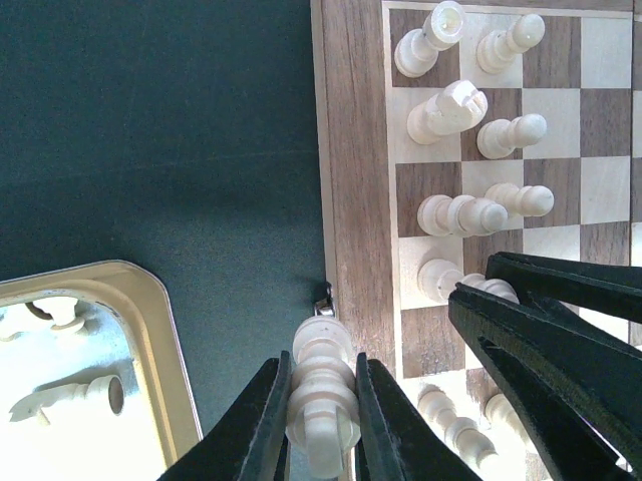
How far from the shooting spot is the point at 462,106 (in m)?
0.126

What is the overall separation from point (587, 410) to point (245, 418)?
7.0cm

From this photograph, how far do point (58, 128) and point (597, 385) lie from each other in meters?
0.195

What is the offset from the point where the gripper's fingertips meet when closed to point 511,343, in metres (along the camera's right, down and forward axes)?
(0.049, -0.007, 0.008)

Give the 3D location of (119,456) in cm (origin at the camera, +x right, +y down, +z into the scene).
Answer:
(-8.8, 9.3, 16.9)

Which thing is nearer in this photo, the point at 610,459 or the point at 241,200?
the point at 610,459

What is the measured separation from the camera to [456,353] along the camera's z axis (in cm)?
17.3

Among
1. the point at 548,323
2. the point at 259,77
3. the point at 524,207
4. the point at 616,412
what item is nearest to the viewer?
the point at 616,412

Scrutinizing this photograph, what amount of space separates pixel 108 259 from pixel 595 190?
21.9 cm

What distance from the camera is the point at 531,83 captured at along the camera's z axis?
0.556 feet

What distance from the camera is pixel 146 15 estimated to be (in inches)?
6.30

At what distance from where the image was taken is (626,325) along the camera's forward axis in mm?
189

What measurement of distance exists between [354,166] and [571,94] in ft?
0.348

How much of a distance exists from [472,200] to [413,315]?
0.059m

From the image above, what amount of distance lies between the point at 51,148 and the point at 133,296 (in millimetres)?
76

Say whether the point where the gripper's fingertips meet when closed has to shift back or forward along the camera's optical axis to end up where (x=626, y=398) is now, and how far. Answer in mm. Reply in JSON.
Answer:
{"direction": "back", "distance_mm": 21}

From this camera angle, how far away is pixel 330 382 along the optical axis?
3.06 inches

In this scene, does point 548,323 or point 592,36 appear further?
point 592,36

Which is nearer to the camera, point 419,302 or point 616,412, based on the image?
point 616,412

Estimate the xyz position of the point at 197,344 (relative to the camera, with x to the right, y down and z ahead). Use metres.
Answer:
(-0.056, 0.045, 0.174)

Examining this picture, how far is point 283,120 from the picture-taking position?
0.174 metres

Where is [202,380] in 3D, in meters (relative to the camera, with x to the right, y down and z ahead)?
(-0.054, 0.062, 0.176)

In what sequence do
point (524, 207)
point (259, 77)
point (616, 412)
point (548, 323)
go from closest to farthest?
point (616, 412)
point (548, 323)
point (524, 207)
point (259, 77)

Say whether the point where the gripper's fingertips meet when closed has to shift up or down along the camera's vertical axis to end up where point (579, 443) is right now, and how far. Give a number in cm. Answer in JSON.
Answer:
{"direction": "down", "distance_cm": 2.2}

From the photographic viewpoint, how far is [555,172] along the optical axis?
17.5 cm

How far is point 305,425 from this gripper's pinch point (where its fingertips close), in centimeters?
3.5

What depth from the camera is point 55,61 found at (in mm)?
155
